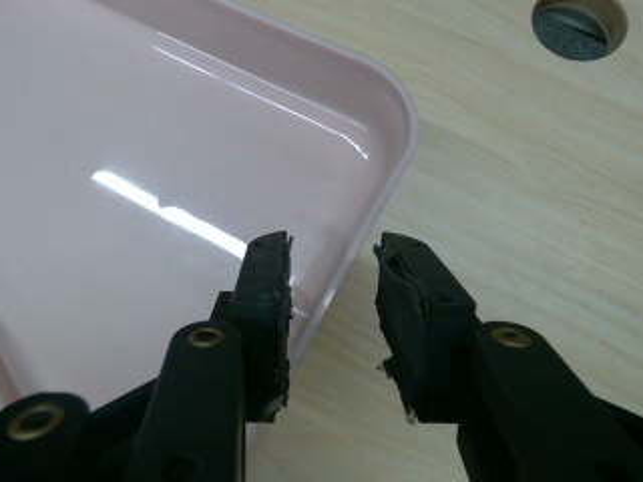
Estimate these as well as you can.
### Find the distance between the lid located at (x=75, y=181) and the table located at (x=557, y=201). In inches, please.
9.8 inches.

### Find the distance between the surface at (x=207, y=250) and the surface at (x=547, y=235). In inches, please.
6.6 inches.

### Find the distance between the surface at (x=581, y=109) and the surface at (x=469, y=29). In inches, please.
2.9 inches.

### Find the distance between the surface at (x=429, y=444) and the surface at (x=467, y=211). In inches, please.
4.4 inches.

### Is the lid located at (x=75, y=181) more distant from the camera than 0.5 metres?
No.

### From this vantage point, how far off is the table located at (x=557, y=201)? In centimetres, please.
22.5 centimetres.

